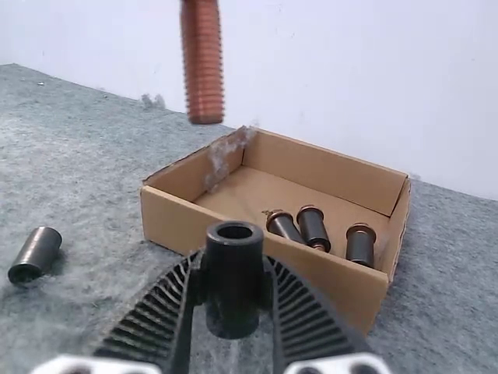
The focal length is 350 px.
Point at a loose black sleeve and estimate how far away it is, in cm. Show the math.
Location: (35, 253)
Edges: (21, 283), (54, 229)
Size in pixels = sqrt((54 - 21)^2 + (283 - 229)^2) = 63 px
True size: about 3.9 cm
Depth = focal length * true size / size in pixels = 350 * 3.9 / 63 = 21.7 cm
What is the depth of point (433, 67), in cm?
36.7
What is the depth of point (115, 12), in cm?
47.9
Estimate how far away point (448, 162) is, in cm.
40.2
